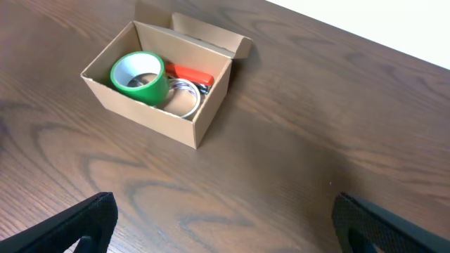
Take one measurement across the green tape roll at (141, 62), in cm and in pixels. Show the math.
True size: about 9.4 cm
Opposite edges: (116, 62), (168, 88)
Size in pixels = sqrt((168 - 116)^2 + (88 - 62)^2) = 58 px
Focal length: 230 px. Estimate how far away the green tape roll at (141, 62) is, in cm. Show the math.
Depth = focal length * true size / size in pixels = 230 * 9.4 / 58 = 37.3 cm
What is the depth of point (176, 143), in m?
0.402
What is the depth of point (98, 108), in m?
0.422
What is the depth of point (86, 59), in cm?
47.4
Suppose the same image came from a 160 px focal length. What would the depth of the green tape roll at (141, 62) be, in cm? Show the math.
Depth = focal length * true size / size in pixels = 160 * 9.4 / 58 = 25.9 cm
